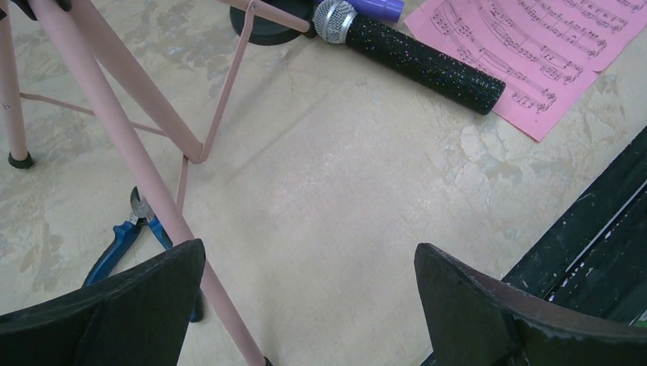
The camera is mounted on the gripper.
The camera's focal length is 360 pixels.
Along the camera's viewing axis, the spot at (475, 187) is 15 inches out.
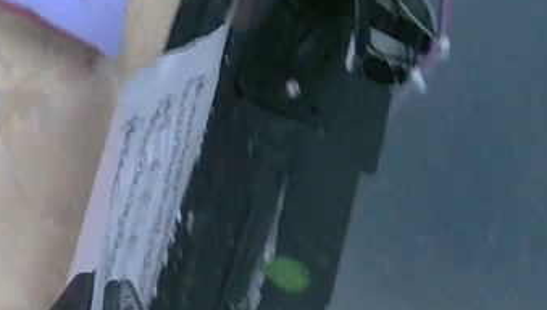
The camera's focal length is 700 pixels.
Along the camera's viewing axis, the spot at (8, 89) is 15 inches out.
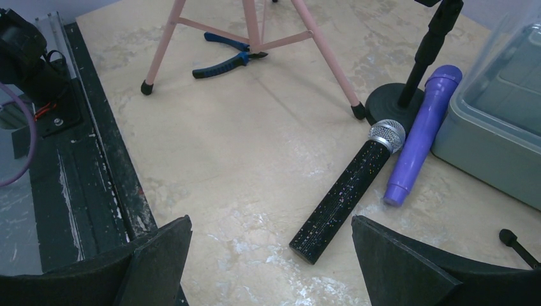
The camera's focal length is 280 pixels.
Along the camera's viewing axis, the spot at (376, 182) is 16 inches out.
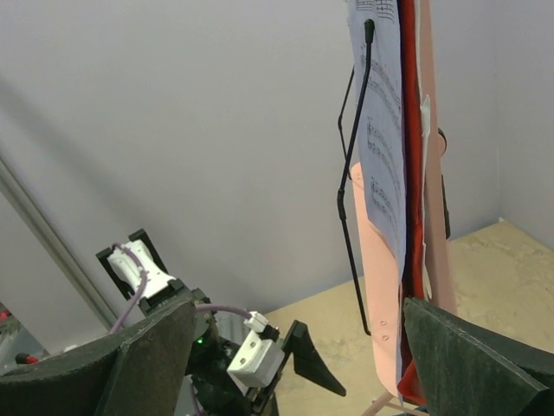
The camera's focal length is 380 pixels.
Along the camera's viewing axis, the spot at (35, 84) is 29 inches out.
